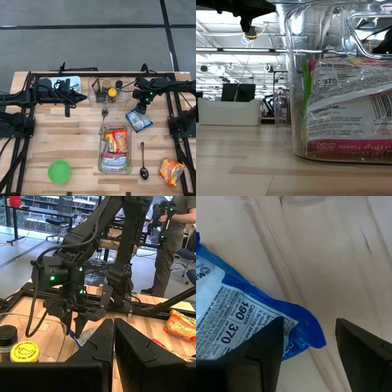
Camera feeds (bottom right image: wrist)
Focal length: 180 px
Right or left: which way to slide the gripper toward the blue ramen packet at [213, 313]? left
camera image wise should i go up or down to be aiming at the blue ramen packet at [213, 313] up
